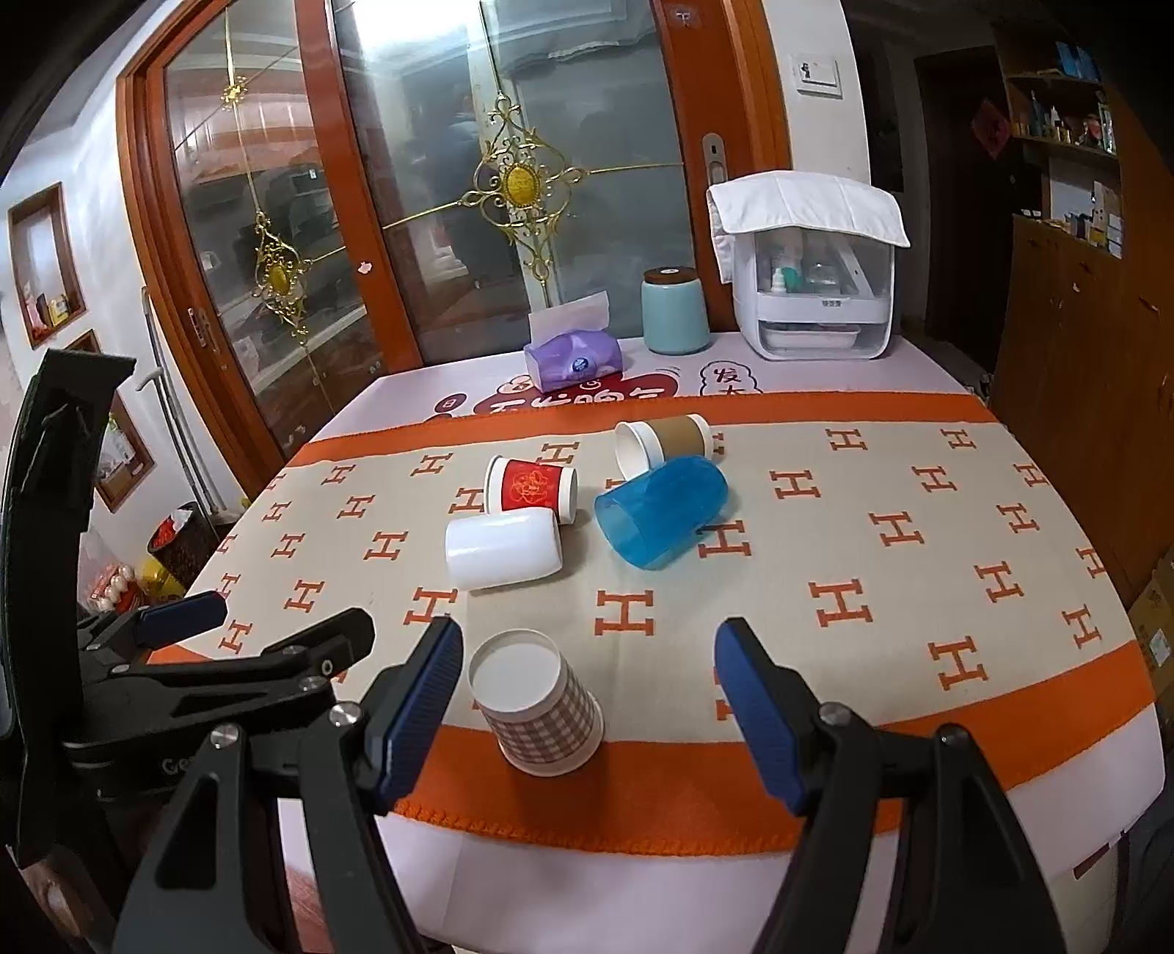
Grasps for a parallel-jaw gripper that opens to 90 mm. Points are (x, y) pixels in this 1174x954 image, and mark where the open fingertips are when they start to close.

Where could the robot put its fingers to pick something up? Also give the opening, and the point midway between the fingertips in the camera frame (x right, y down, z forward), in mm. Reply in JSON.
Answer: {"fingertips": [[476, 735], [588, 668]], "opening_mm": 77, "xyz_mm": [-32, 113, 239]}

